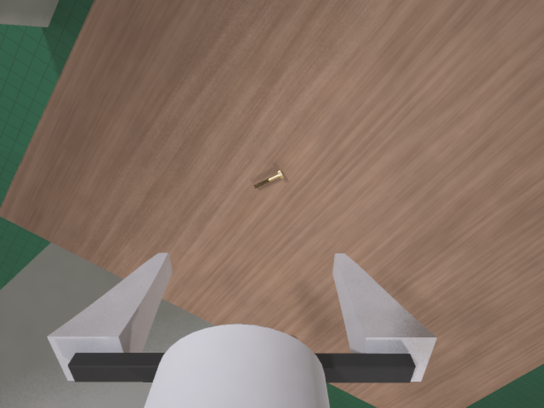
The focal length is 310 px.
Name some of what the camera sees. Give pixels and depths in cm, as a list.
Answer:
- bolt (270, 178): 29.7 cm

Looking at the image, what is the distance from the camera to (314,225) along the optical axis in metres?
0.330

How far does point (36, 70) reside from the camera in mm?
806

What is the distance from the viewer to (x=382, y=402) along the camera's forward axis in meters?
0.480

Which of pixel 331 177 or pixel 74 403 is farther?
pixel 74 403

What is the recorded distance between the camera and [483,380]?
0.460m

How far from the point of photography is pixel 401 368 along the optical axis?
0.363ft

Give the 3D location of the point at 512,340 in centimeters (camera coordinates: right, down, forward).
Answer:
(32.6, 18.4, 42.1)

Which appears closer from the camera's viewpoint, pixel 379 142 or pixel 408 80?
pixel 408 80

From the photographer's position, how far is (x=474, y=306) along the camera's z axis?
39.0 centimetres

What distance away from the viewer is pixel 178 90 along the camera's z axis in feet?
0.868

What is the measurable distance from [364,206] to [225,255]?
0.158 meters

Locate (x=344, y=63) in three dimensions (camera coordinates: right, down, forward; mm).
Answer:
(60, -117, 258)

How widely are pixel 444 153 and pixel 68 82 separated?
1.117ft

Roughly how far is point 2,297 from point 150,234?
42.8 centimetres

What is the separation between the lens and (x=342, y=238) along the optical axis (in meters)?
0.338

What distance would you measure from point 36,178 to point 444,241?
0.425 metres

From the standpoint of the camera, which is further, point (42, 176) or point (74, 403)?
point (74, 403)
